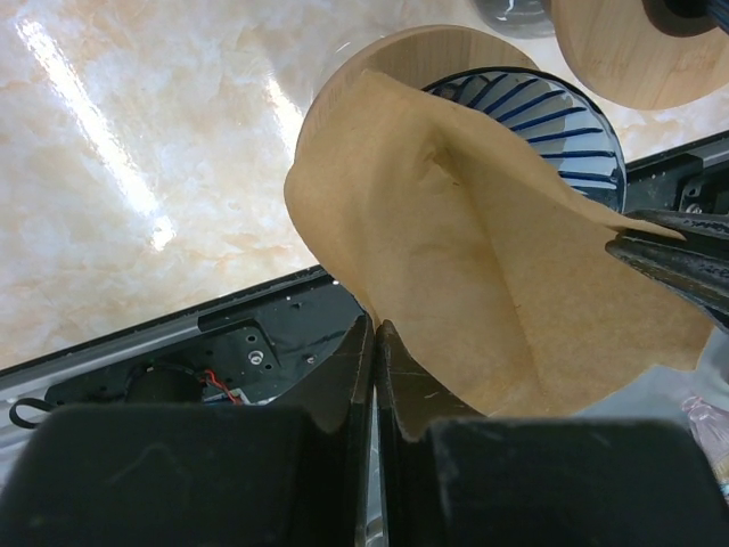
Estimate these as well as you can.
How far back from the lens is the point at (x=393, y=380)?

91 millimetres

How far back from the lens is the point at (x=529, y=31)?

305 millimetres

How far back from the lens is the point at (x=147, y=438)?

32 millimetres

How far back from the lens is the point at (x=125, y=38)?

259 millimetres

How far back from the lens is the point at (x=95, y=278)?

345 millimetres

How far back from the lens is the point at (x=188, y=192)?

321 millimetres

